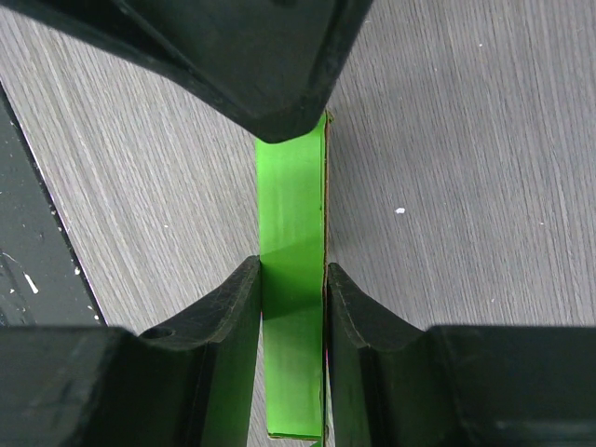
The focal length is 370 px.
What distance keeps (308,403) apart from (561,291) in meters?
0.179

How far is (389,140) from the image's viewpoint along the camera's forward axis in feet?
0.656

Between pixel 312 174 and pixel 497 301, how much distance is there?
164 mm

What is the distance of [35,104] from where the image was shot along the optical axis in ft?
0.643

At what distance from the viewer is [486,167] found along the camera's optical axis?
0.203m

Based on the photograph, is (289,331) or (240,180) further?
(240,180)

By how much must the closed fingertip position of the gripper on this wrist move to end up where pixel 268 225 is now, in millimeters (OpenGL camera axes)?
(-8, 17, 21)

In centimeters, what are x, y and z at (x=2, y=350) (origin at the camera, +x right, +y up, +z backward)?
(-2.7, -1.2, -3.3)

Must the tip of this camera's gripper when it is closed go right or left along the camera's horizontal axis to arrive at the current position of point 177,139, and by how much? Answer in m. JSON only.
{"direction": "left", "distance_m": 0.064}

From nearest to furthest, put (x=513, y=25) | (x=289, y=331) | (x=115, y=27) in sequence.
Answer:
(x=115, y=27), (x=289, y=331), (x=513, y=25)

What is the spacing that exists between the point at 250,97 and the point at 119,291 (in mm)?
194

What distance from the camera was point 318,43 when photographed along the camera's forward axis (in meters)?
0.056

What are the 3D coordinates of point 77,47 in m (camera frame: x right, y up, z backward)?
(-0.117, 0.093, -0.190)

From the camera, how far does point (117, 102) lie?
0.196 metres

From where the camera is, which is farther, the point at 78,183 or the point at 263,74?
the point at 78,183

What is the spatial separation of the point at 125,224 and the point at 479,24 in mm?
221

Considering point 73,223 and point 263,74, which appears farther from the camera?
point 73,223

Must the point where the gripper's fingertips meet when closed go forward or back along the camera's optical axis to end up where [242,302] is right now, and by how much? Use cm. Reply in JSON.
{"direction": "back", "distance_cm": 5.2}

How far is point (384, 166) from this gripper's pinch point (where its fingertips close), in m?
0.088

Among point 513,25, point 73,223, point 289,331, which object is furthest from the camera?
point 73,223

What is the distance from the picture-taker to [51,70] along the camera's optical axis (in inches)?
7.56

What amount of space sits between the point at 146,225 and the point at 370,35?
16.1 cm

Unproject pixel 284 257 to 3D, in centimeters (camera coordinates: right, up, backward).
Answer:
(-0.5, -1.2, -12.9)

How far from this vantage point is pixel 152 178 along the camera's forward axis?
0.204 meters

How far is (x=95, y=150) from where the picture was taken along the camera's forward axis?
20.1 cm

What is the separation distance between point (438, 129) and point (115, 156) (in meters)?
0.179

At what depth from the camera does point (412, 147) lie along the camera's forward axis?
201 mm
